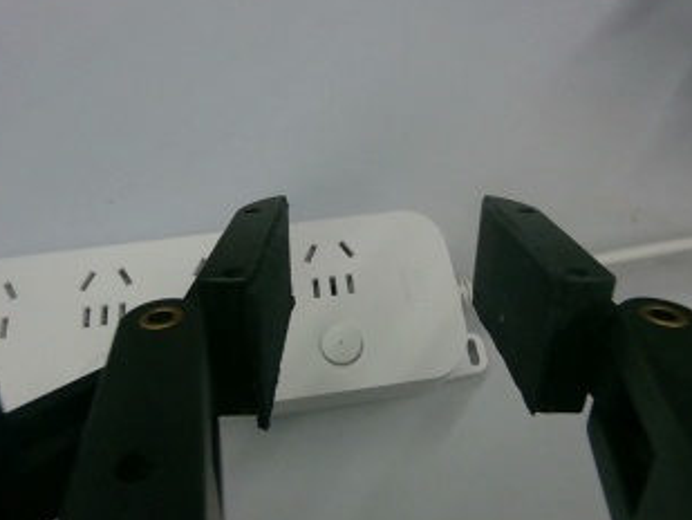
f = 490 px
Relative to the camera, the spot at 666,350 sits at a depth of 6.8 cm.
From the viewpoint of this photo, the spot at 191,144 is 24.4 cm away.
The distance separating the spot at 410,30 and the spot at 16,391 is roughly 25.9 cm.
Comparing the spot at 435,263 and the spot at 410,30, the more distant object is the spot at 410,30.
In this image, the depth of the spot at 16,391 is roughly 16.5 cm.
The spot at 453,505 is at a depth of 17.8 cm.
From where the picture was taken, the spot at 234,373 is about 8.3 cm away.
